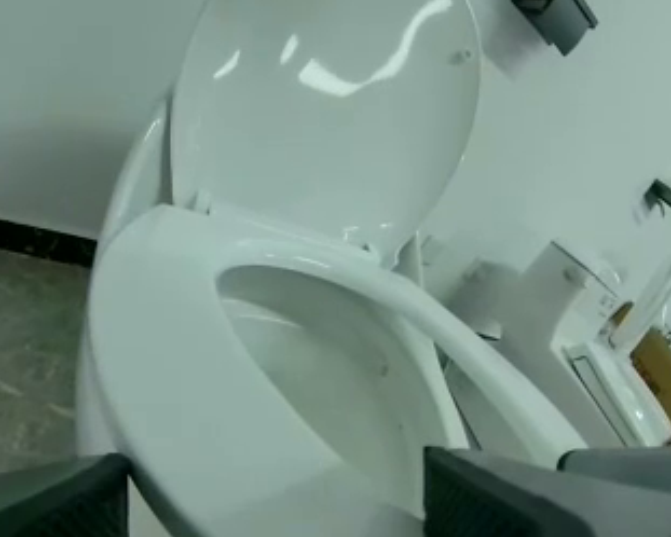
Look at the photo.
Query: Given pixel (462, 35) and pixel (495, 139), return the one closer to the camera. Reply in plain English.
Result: Pixel (462, 35) is nearer the lens.
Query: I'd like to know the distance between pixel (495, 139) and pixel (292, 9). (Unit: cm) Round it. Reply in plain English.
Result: 72 centimeters
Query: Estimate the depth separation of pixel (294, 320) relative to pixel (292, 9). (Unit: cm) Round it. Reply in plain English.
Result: It's 14 centimeters deeper.
